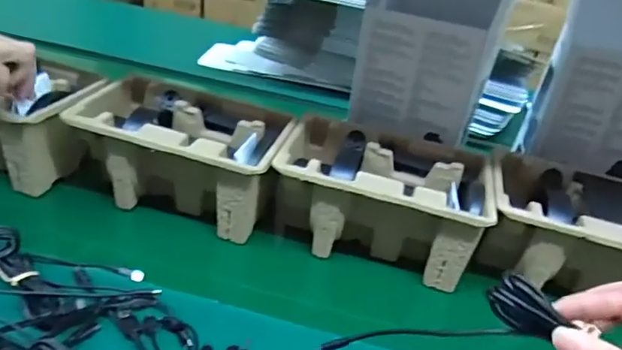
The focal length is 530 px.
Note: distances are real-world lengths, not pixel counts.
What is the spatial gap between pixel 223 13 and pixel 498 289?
1921mm

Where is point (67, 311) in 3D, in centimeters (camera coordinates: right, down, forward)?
(-20.1, 11.3, 43.4)

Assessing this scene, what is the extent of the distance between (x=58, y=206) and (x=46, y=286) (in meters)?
0.176

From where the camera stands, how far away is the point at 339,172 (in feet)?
1.814

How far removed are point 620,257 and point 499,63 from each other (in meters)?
0.506

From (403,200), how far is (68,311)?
30.9cm

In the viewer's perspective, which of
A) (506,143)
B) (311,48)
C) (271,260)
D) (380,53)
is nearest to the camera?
(271,260)

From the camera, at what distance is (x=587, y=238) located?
19.94 inches

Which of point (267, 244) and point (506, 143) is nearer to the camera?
point (267, 244)

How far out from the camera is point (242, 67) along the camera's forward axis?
3.318 ft

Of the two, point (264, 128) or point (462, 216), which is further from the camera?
point (264, 128)

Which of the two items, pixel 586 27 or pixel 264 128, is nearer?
pixel 264 128

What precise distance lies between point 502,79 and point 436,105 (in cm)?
35.4

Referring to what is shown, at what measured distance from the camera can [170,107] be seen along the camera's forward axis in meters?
0.624

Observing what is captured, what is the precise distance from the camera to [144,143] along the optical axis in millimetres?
529

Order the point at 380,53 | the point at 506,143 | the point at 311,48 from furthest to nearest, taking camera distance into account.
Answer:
1. the point at 311,48
2. the point at 506,143
3. the point at 380,53

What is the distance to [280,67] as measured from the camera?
1021 millimetres

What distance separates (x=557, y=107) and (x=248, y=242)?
42.8cm

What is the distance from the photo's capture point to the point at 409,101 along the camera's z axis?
2.198ft

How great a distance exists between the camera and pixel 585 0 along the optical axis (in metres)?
0.703

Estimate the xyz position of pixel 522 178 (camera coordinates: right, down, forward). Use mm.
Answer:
(246, 4, 612)

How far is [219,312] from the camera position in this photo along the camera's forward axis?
0.482 metres

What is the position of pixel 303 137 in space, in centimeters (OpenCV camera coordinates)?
(-0.9, -4.5, 63.2)
